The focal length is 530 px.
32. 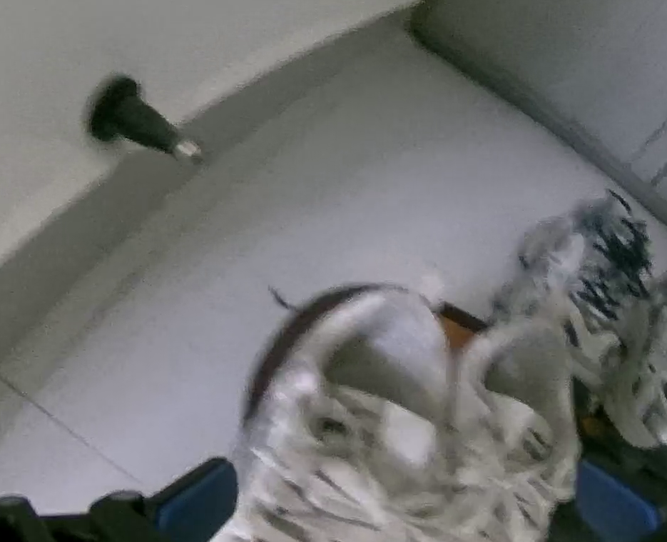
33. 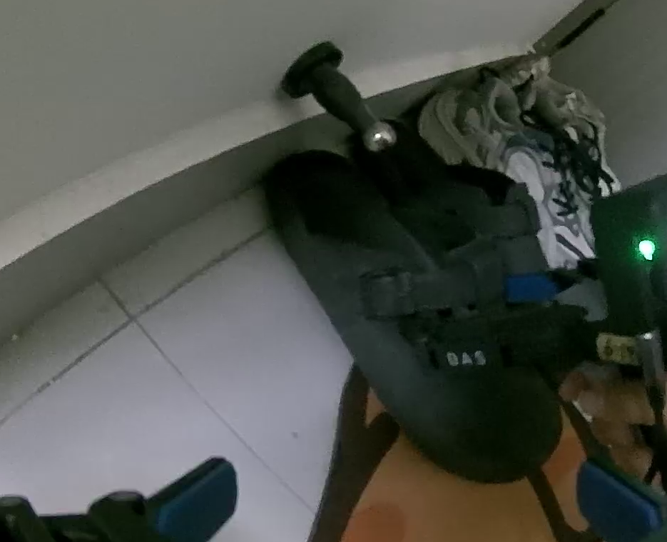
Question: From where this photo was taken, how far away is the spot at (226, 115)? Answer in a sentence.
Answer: Seen from the camera, the spot at (226, 115) lies at a depth of 29.2 cm.

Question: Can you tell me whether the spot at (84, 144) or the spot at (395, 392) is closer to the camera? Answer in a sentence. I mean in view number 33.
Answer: Comparing the spot at (84, 144) with the spot at (395, 392), the nearer to the camera is the spot at (84, 144).

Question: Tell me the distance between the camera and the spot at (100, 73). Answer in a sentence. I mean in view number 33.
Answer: Relative to the camera, the spot at (100, 73) sits at a depth of 17.8 cm.

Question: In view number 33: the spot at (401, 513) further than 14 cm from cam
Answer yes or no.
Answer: yes

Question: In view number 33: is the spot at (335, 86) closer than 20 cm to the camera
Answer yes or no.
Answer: no

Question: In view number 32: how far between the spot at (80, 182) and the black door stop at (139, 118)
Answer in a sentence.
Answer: The spot at (80, 182) and the black door stop at (139, 118) sit about 5.2 cm from each other.

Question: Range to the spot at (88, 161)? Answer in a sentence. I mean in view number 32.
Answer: The z-distance from the camera to the spot at (88, 161) is 29.5 cm.

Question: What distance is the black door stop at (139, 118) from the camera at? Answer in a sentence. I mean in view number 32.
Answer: Measured from the camera, the black door stop at (139, 118) is 28.5 cm away.

